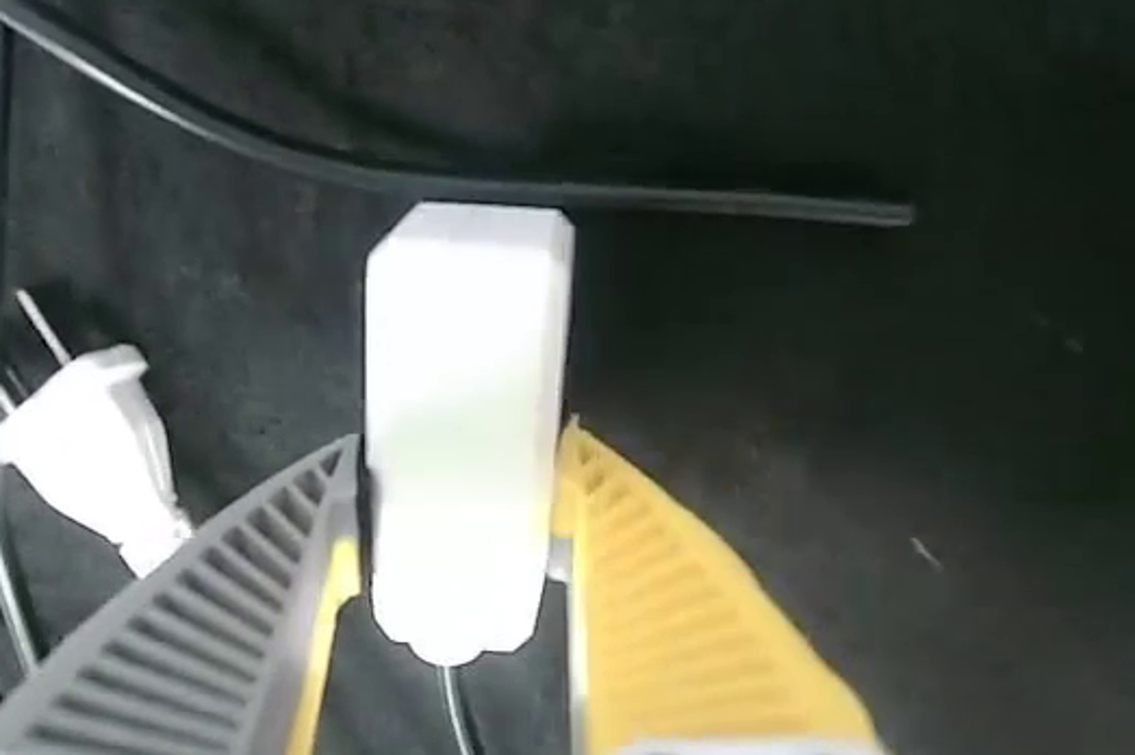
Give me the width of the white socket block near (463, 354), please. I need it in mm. 22 millimetres
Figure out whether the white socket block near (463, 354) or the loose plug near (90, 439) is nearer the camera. the white socket block
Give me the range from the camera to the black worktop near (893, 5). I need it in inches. 4.5 inches
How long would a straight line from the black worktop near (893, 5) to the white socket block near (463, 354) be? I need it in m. 0.065 metres
